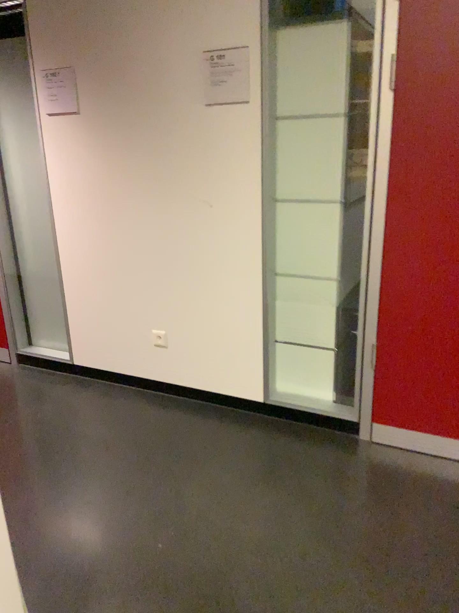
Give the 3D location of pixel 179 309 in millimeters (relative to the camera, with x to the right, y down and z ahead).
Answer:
(-254, 47, 2619)

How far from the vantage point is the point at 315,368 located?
2.51 metres

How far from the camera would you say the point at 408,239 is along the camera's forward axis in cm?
203

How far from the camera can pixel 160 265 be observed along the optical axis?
8.51 feet

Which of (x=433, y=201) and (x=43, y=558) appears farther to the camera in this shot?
(x=433, y=201)

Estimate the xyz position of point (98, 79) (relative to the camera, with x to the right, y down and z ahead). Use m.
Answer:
(-0.63, -1.06, 2.44)

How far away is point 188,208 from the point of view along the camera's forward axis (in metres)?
2.43

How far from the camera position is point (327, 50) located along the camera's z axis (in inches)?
80.8

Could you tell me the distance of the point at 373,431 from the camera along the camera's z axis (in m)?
2.33

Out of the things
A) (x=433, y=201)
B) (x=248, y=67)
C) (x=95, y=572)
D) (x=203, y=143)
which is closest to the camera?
(x=95, y=572)

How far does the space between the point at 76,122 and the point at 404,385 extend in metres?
2.02

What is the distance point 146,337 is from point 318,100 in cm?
148

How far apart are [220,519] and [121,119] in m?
1.83

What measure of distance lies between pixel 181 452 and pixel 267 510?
0.53m

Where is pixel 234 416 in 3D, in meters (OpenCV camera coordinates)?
(0.03, 0.59, 2.58)

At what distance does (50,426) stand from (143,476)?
68 cm

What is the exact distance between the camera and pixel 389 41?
1.84 m

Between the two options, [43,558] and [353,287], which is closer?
[43,558]

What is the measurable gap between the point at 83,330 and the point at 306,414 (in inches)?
53.9

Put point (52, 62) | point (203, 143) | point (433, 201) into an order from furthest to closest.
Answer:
point (52, 62) > point (203, 143) > point (433, 201)

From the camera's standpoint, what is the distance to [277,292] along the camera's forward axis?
2.46m

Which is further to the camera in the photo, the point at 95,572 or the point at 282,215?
the point at 282,215

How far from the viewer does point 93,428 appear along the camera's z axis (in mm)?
2523
